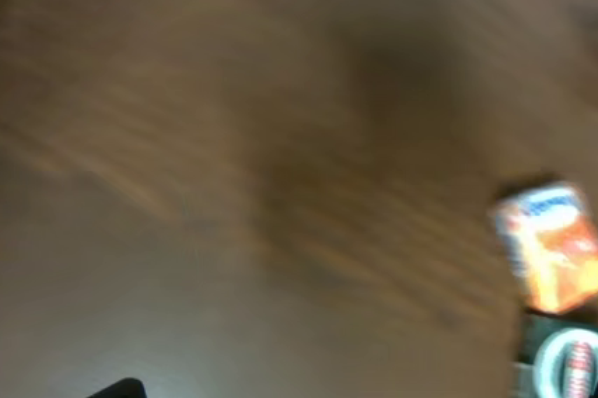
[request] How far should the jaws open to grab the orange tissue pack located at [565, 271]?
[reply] 2 in
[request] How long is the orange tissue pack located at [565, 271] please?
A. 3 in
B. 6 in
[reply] A. 3 in
